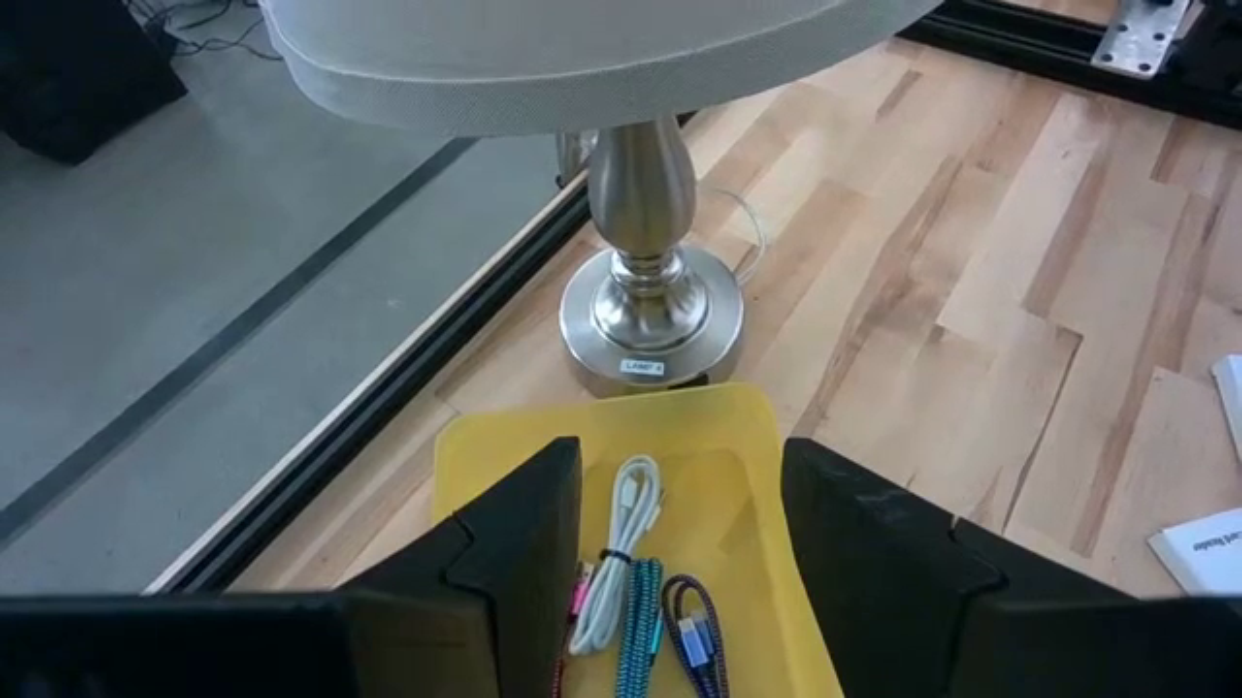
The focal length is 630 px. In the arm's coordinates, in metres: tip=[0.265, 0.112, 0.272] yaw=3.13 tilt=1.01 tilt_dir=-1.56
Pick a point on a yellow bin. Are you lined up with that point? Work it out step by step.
Yellow bin: pixel (486, 466)
Going straight down, the gripper lands: below the picture
Gap right in the picture ≈ -0.102 m
Gap up in the picture ≈ 0.123 m
Picture right, in the arm's axes = (cos(yaw), sin(yaw)) = (cos(3.13), sin(3.13)) = (-1.000, 0.012)
Picture up, in the arm's axes = (-sin(yaw), cos(yaw)) = (-0.012, -1.000)
Move = gap right · picture right + gap up · picture up = -0.102 · (-1.000, 0.012) + 0.123 · (-0.012, -1.000) = (0.101, -0.124) m
Target = tip + move = (0.265, 0.112) + (0.101, -0.124) = (0.366, -0.012) m
Distance to move = √(0.101² + (-0.124)²) = 0.160 m
Lined up (within 0.02 m)? 0.160 ≥ 0.02, so no
